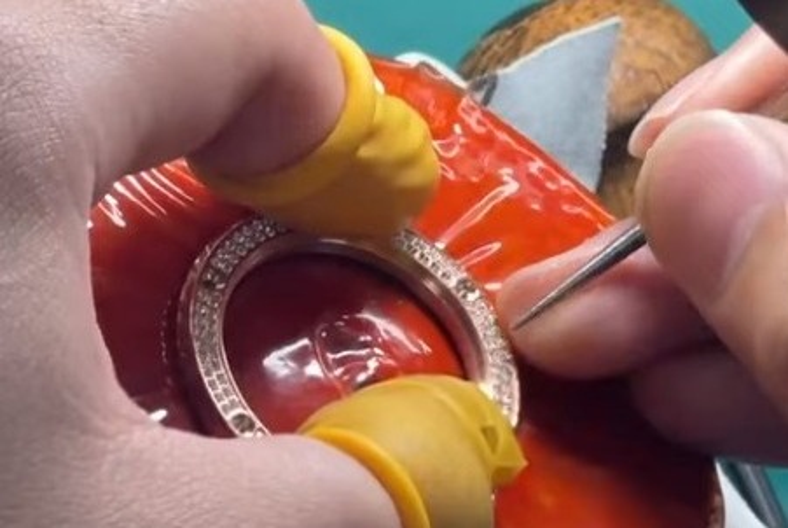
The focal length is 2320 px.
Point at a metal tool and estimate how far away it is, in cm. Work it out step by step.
Pixel: (587, 271)
Opposite edges: (512, 329), (642, 231)
Span in the image = √((642 − 512)² + (329 − 231)²) = 163 px
Physical span ≈ 1.8 cm
Distance from the camera = focal length × physical span ÷ span in the image = 2320 × 1.8 ÷ 163 = 25.6 cm
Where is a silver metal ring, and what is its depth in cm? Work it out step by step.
Pixel: (388, 259)
Opposite edges: (182, 301), (497, 322)
Span in the image = √((497 − 182)² + (322 − 301)²) = 316 px
Physical span ≈ 3.6 cm
Distance from the camera = focal length × physical span ÷ span in the image = 2320 × 3.6 ÷ 316 = 26.4 cm
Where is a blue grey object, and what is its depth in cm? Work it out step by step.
Pixel: (559, 97)
Opposite edges: (554, 156), (566, 34)
Span in the image = √((566 − 554)² + (156 − 34)²) = 123 px
Physical span ≈ 1.9 cm
Distance from the camera = focal length × physical span ÷ span in the image = 2320 × 1.9 ÷ 123 = 35.8 cm
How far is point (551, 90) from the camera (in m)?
0.355
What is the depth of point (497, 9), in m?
0.390
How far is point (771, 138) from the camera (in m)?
0.236
